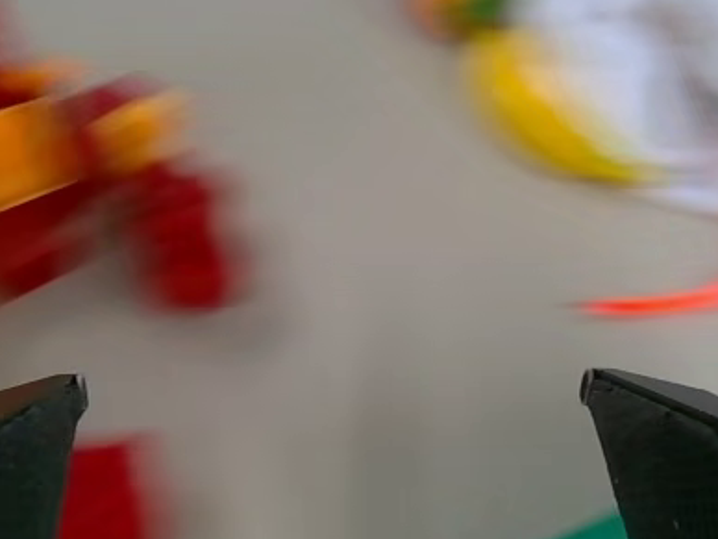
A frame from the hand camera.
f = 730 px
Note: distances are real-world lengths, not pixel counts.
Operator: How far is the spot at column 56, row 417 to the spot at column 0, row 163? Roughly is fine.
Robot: approximately 7 inches
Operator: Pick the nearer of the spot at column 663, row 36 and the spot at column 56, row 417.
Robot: the spot at column 56, row 417
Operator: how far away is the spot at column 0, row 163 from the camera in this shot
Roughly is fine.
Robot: approximately 10 inches
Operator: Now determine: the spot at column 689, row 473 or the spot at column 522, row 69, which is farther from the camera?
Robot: the spot at column 522, row 69
